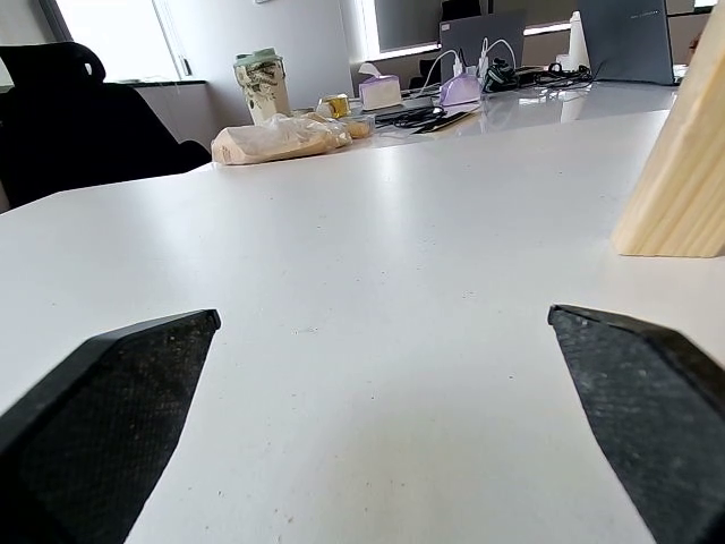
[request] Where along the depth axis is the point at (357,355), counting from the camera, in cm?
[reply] Roughly 14.2 centimetres from the viewpoint.
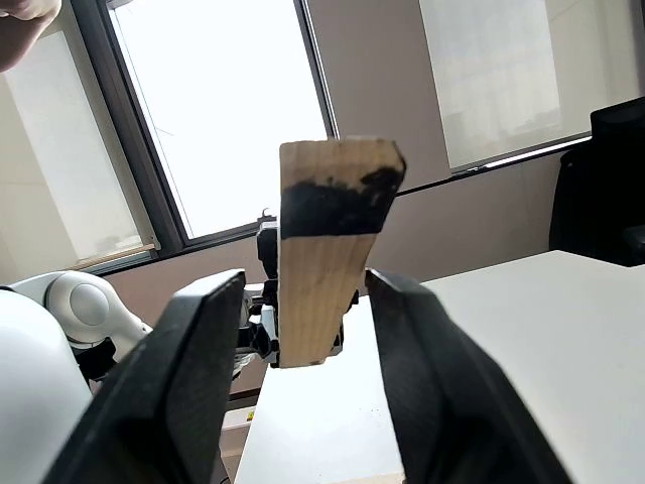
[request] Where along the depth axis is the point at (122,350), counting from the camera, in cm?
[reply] Roughly 32.2 centimetres from the viewpoint.
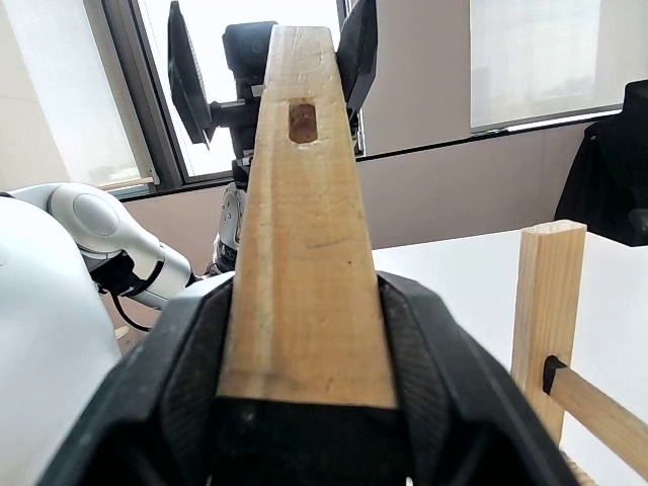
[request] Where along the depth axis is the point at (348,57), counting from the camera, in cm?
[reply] Roughly 16.2 centimetres from the viewpoint.
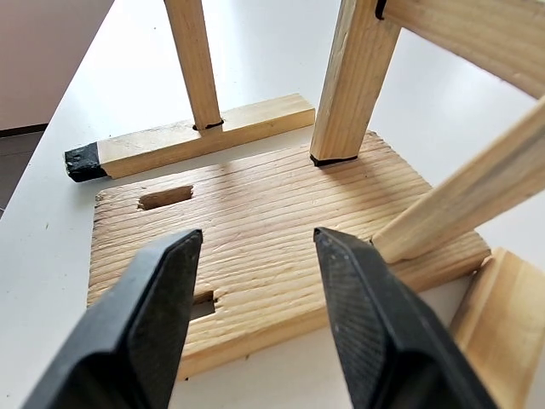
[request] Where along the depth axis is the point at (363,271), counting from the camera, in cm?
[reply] Roughly 6.6 centimetres from the viewpoint.
